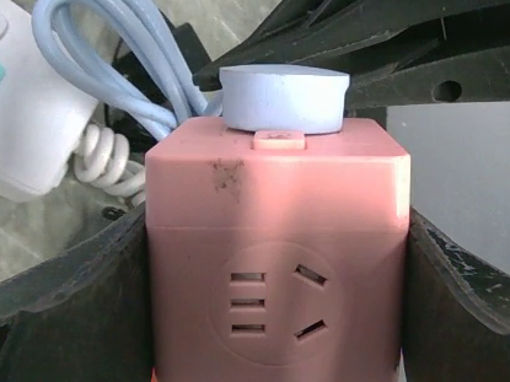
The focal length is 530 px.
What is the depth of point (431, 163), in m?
0.57
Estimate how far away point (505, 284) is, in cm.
8.9
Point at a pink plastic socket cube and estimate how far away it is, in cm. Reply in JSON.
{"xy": [277, 206], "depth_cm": 11.4}
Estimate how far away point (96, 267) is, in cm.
9.5
